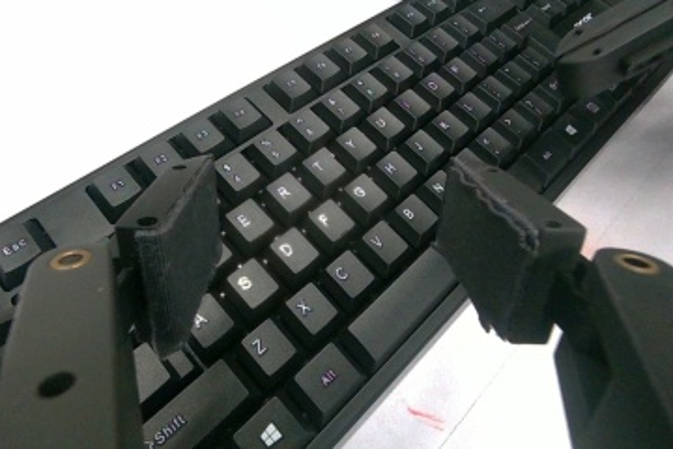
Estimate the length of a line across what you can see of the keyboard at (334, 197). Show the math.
True size ≈ 13.2 cm
Opposite edges: (266, 75), (420, 349)
Size in pixels = √((420 − 266)² + (349 − 75)²) = 314 px
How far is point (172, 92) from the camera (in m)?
0.195
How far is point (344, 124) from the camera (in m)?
0.177
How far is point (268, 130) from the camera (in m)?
0.172
